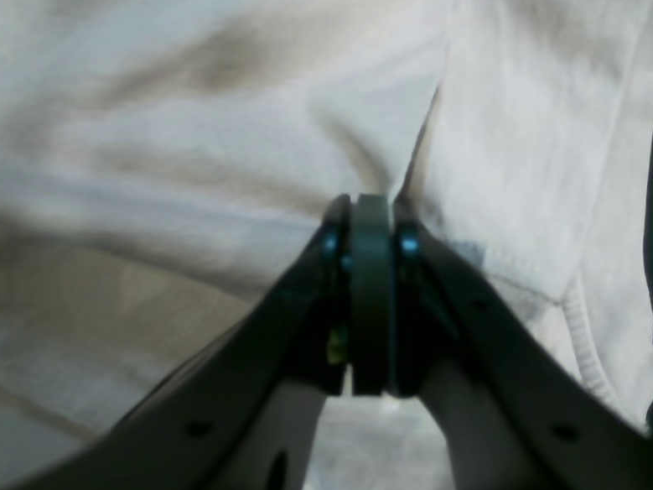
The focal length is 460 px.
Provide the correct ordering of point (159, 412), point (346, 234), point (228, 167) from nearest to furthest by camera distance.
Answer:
1. point (159, 412)
2. point (346, 234)
3. point (228, 167)

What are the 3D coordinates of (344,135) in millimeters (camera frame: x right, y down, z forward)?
(6, -32, 135)

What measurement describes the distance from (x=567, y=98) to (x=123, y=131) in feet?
0.443

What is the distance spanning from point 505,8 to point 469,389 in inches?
4.76

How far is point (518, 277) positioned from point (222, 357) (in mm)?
110

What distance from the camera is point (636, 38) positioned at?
0.136 meters

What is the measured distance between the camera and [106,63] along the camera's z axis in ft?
0.461

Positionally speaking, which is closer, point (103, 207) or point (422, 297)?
point (422, 297)

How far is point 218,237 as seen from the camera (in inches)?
5.77

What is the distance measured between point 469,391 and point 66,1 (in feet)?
0.493

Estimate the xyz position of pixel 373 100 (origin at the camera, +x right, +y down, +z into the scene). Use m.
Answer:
(0.014, -0.041, 0.133)

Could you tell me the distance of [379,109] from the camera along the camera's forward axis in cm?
13.3

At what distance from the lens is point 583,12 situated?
0.135 m

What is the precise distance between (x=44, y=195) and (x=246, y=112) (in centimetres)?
6.6

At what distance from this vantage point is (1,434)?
0.182 m

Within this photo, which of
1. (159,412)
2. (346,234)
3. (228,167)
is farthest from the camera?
(228,167)

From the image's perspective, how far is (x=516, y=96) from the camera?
139mm

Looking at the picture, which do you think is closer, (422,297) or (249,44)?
(422,297)

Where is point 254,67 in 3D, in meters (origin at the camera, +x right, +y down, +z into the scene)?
(-0.020, -0.050, 0.137)

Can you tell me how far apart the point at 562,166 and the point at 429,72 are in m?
0.052

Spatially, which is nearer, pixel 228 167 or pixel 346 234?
pixel 346 234

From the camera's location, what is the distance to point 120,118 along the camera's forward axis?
144 mm

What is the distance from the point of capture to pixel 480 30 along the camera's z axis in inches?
5.45
